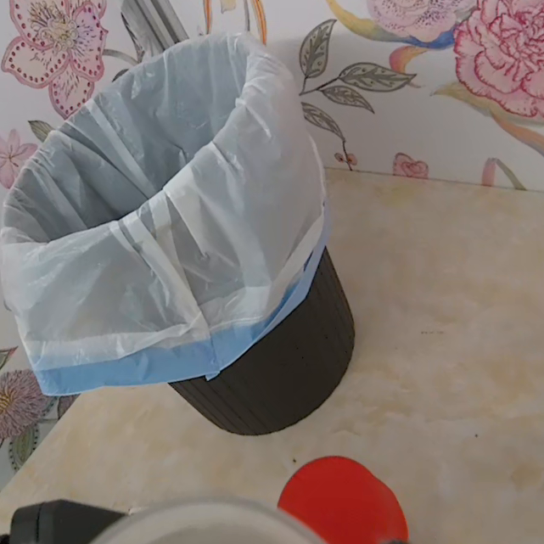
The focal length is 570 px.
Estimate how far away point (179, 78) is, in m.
0.517
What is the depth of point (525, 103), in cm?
49.5
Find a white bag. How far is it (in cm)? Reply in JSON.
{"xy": [166, 205], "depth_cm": 34.3}
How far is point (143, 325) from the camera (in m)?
0.392
